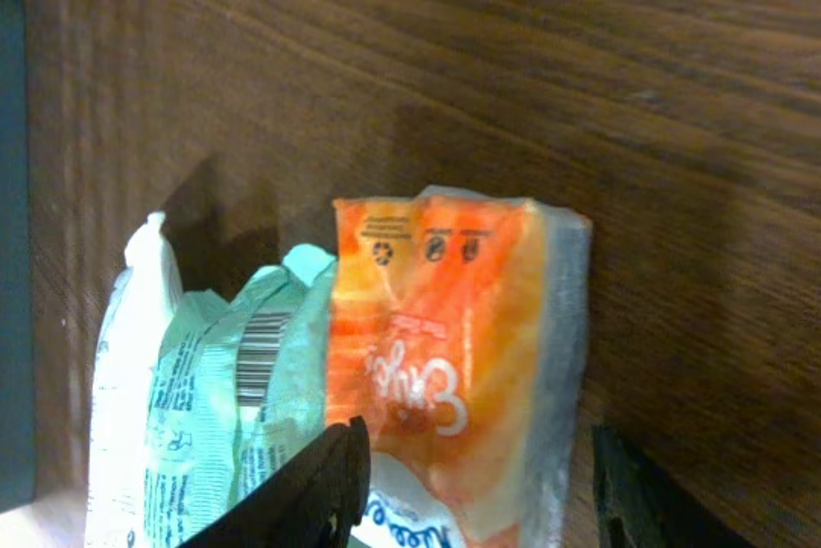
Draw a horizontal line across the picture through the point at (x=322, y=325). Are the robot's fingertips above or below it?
below
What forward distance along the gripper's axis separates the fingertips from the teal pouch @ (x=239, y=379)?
approx. 2.4 cm
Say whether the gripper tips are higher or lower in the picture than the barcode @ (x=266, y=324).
lower
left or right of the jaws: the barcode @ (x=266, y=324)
left
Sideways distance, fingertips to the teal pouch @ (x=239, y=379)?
left by 5.5 cm
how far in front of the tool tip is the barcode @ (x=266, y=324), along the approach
approx. 3.1 cm
